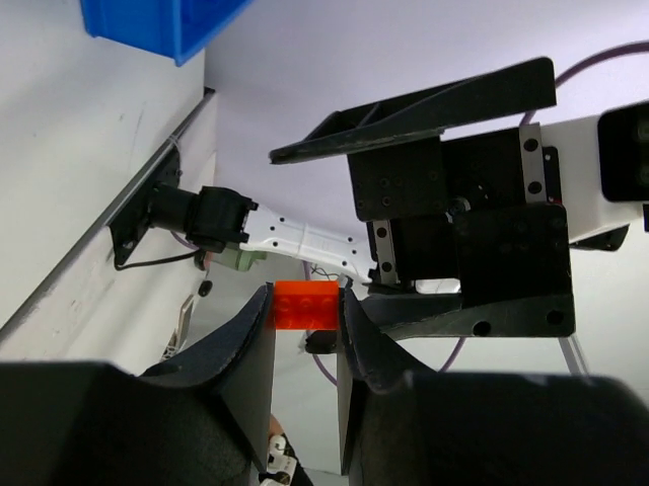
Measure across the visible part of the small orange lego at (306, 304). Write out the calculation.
Real size: about 1.8 cm
Edge pixels: (306, 280), (306, 330)
Size in the image = 330 - 280 = 50 px
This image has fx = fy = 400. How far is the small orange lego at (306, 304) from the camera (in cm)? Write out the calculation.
Distance = focal length * real size / size in the image = 400 * 1.8 / 50 = 14.4 cm
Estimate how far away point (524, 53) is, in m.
0.64
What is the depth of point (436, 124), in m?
0.16
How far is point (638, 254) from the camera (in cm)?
91.0
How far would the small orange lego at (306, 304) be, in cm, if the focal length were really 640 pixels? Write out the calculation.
Distance = focal length * real size / size in the image = 640 * 1.8 / 50 = 23.0 cm
